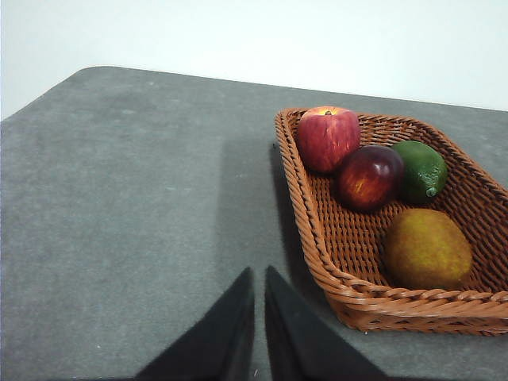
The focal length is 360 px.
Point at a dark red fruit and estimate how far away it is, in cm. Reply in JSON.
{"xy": [367, 176], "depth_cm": 32.7}
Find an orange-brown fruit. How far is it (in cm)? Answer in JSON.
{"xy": [427, 248], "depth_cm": 25.3}
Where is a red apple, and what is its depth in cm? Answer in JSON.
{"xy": [328, 137], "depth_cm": 36.8}
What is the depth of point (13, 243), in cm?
27.8
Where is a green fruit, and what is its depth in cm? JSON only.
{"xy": [421, 170], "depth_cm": 35.2}
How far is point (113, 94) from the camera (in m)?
0.572
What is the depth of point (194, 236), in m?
0.310
